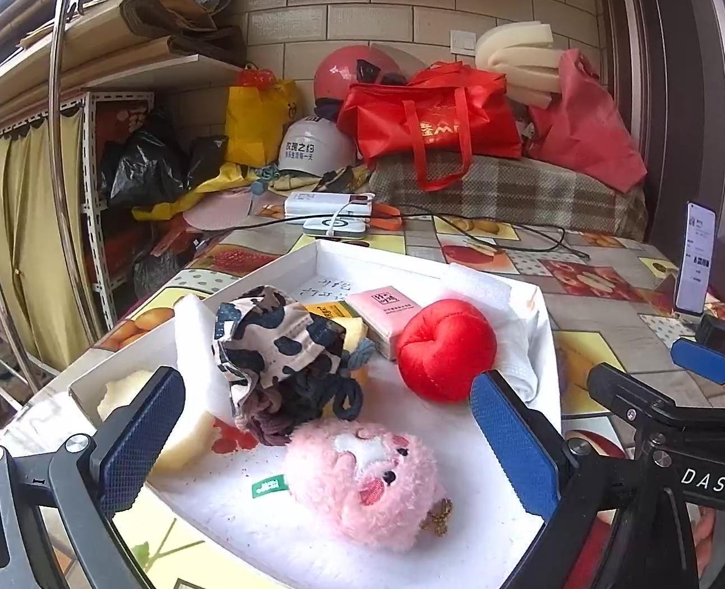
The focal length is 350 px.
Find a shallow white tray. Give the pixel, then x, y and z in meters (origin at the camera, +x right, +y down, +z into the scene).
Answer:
(481,556), at (0.061, 0.125, 0.123)

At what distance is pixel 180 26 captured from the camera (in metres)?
0.563

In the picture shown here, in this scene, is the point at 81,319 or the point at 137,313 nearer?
the point at 137,313

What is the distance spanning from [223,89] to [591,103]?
1.074m

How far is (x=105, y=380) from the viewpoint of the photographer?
6.45 inches

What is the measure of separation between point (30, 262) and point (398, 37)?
145.7 cm

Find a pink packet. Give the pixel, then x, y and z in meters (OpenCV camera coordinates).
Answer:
[383, 304], at (0.017, 0.008, 0.278)

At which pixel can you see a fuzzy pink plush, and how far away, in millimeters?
(366, 478), 125 millimeters

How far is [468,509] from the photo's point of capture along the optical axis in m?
0.149

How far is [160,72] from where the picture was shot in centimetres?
59.8

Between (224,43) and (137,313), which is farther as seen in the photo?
(224,43)

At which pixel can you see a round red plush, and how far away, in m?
[444,349], 0.194 m

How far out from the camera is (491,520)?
0.142m

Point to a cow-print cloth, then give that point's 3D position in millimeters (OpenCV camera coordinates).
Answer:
(271,344), at (-37, 21, 137)

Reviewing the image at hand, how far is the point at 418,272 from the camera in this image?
13.44 inches

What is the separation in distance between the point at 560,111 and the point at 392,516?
849 mm

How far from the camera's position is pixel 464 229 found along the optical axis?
1.947 ft

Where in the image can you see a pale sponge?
(181,433)

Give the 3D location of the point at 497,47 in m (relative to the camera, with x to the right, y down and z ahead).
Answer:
(0.349, -0.589, 0.639)

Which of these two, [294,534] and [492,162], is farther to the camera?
[492,162]

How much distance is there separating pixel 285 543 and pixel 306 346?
0.315 feet

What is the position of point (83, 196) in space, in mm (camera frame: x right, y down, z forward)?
(-755, -262, 686)

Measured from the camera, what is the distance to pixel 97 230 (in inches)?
29.04
